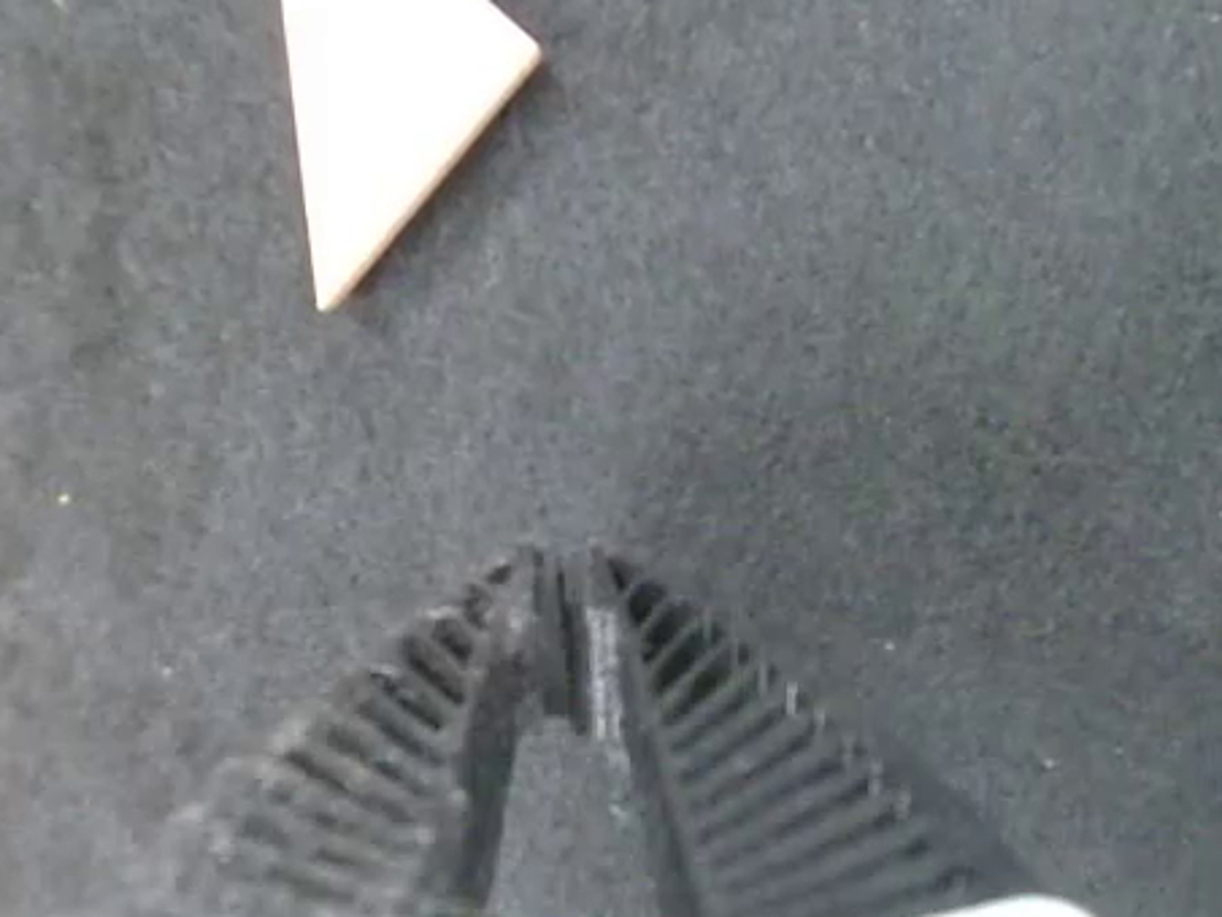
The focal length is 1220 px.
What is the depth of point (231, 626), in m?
0.14
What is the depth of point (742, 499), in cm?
13.7
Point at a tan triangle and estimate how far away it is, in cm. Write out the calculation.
Position in the image: (390, 41)
Edges: (288, 57), (519, 29)
Size in pixels = √((519 - 288)² + (57 - 29)²) = 233 px
Actual size ≈ 2.3 cm
Depth = focal length × actual size / size in pixels = 1220 × 2.3 / 233 = 12.0 cm
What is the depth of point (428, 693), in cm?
10.4
